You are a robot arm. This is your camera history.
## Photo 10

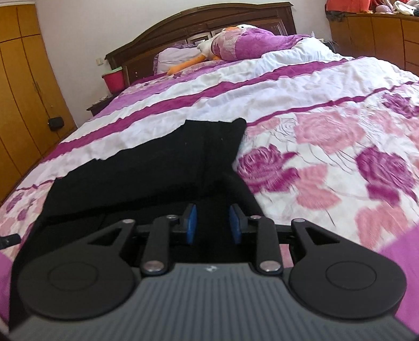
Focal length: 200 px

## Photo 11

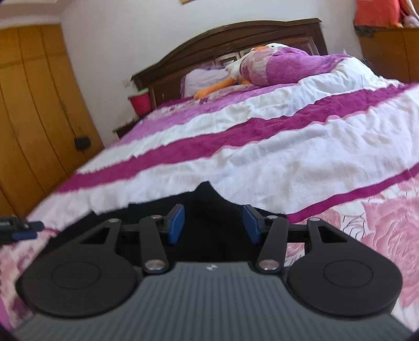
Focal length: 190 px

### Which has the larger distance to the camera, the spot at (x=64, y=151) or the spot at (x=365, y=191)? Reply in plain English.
It's the spot at (x=64, y=151).

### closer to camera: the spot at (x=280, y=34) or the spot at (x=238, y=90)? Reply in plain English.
The spot at (x=238, y=90), it seems.

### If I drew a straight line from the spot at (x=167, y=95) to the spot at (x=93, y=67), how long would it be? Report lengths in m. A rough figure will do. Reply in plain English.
The distance is about 1.2 m.

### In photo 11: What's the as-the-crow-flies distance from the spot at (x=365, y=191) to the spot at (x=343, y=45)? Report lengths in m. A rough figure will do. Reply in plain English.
I get 2.2 m.

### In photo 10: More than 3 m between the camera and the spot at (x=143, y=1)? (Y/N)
N.

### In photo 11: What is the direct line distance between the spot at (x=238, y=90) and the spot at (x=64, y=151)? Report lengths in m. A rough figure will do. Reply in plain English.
2.1 m or so.

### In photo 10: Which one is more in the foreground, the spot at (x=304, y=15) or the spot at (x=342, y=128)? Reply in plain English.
Going with the spot at (x=342, y=128).

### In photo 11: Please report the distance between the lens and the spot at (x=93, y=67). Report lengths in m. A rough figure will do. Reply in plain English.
Around 2.0 m.

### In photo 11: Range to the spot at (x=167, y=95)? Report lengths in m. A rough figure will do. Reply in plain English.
Estimated at 1.9 m.

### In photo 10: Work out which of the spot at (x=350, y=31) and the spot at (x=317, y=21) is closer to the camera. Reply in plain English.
The spot at (x=350, y=31) is nearer the lens.

